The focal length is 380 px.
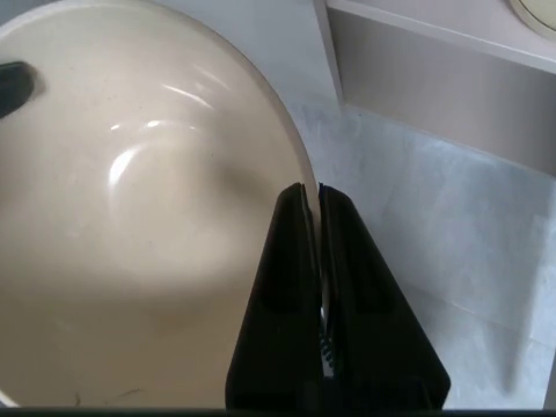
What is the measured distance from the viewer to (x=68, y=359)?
163 mm

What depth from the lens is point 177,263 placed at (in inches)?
7.10

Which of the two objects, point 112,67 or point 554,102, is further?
point 554,102

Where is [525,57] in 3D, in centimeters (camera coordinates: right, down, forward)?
(20.0, -12.2, 29.7)

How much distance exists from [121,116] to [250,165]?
6.6cm

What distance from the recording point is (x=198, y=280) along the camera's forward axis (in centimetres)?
17.7

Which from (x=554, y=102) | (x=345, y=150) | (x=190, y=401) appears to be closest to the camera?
(x=190, y=401)

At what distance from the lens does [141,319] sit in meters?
0.176

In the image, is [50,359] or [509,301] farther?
[509,301]

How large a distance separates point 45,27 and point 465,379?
0.757 metres

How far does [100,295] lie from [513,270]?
66.9cm

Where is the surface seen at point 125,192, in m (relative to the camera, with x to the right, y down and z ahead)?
(-0.073, -0.008, 0.184)

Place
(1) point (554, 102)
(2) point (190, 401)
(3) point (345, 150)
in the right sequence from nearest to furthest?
(2) point (190, 401) < (1) point (554, 102) < (3) point (345, 150)

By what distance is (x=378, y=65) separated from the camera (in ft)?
1.937

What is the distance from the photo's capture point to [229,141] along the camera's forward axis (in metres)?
0.163

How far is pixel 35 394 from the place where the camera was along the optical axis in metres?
0.151

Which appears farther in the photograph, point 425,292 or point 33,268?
point 425,292

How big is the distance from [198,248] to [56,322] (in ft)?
0.232

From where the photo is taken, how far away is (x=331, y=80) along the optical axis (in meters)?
0.446

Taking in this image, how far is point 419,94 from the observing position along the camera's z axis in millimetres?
576

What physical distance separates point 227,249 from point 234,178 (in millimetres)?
32

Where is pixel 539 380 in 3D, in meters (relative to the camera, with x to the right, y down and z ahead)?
(0.440, 0.290, 0.619)

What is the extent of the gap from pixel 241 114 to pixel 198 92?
2.2cm
